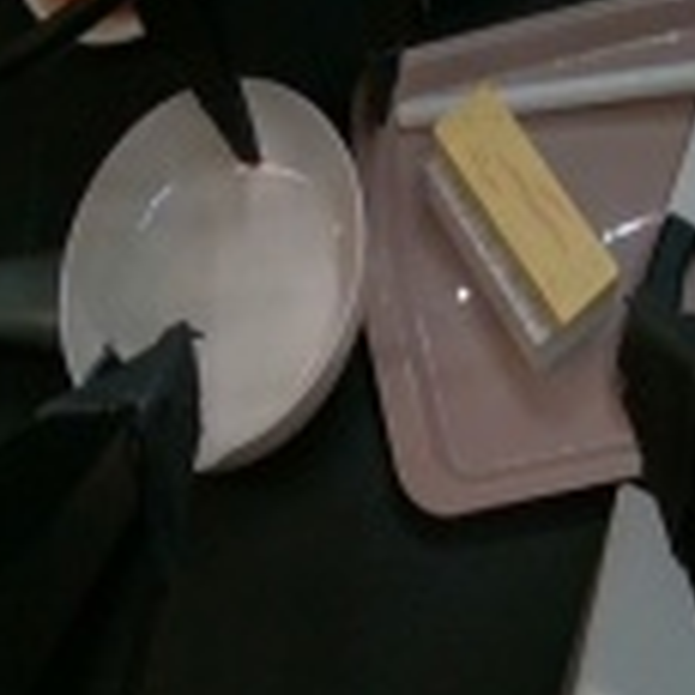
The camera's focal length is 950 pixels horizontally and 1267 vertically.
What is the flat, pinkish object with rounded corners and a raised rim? It appears to be a tray.
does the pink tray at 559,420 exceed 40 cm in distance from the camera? nope
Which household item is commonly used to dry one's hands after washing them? A towel
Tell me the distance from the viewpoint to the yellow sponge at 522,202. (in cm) The depth is 33.7 cm.
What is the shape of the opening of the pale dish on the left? Round, appearing oval
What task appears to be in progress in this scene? Handling or moving kitchenware
